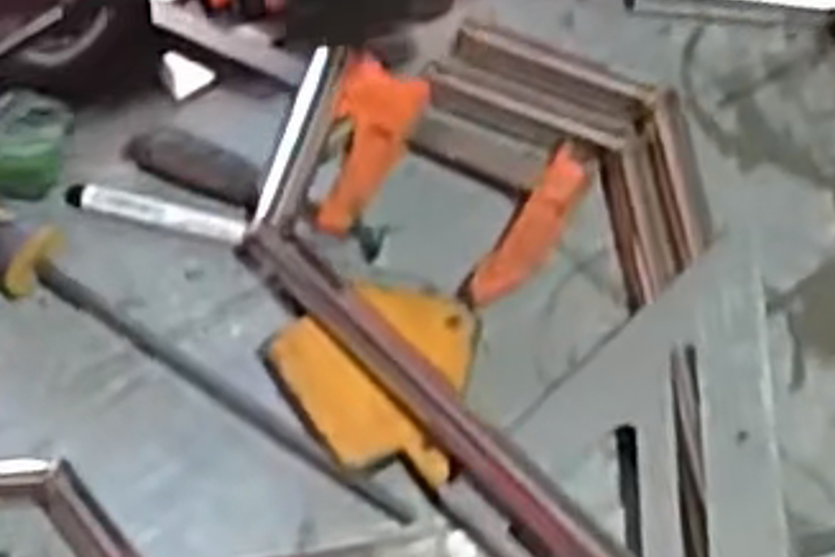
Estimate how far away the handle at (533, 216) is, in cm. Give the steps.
Edge pixels: (581, 155), (476, 309)
Real span ≈ 8.0 cm
Span in pixels = √((581 − 476)² + (309 − 155)²) = 186 px
Focal length ≈ 1540 px
Distance = focal length × real span / span in pixels = 1540 × 8.0 / 186 = 66.2 cm
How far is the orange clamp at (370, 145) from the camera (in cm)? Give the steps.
Edge pixels: (393, 71), (325, 232)
Real span ≈ 7.7 cm
Span in pixels = √((393 − 325)² + (232 − 71)²) = 175 px
Distance = focal length × real span / span in pixels = 1540 × 7.7 / 175 = 67.8 cm
